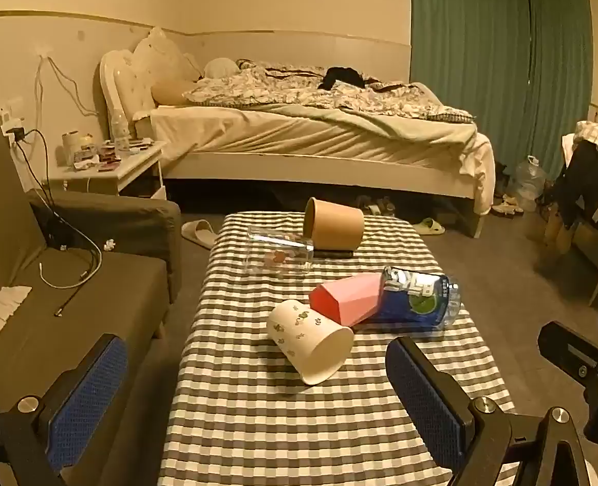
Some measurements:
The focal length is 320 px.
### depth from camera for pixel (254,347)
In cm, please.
35.7 centimeters

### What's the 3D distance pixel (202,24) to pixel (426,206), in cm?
246.2 centimeters

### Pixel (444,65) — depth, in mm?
2570 millimeters

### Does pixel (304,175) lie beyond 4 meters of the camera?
no

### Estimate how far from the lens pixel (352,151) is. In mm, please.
1499 millimeters

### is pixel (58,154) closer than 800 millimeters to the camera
no

